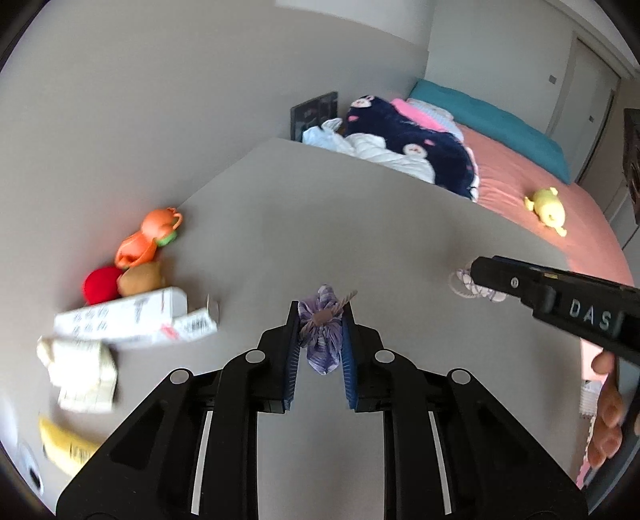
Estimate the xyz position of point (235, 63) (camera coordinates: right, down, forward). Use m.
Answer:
(-0.100, -0.224, 0.206)

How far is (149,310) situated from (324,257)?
0.143 metres

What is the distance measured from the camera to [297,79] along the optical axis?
0.319m

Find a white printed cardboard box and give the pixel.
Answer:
[128, 320]

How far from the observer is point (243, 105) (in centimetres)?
25.6

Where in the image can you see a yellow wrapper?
(64, 444)

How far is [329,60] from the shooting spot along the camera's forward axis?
0.363 m

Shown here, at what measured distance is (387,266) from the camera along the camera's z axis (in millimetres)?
203

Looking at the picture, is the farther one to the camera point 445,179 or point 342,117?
point 342,117

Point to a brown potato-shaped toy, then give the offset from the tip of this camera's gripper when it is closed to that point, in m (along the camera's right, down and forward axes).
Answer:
[140, 278], offset (-0.135, -0.019, 0.016)

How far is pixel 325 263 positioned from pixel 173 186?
0.597 feet

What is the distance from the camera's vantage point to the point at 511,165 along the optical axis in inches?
40.10

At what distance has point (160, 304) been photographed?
13.6 centimetres

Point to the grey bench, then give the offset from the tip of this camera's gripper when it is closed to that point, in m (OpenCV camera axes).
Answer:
[360, 224], offset (0.037, -0.066, 0.102)

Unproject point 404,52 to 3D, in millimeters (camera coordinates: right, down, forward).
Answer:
(388, -962, 811)

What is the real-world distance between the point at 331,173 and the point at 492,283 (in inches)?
8.84

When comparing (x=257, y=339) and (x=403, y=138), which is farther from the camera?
(x=403, y=138)

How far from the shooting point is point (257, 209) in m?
0.239

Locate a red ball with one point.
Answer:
(100,284)

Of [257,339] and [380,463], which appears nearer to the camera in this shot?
[380,463]

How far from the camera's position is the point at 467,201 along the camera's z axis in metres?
0.272

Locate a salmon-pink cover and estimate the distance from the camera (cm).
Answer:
[510,193], 81.1 cm

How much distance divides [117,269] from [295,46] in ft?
1.217
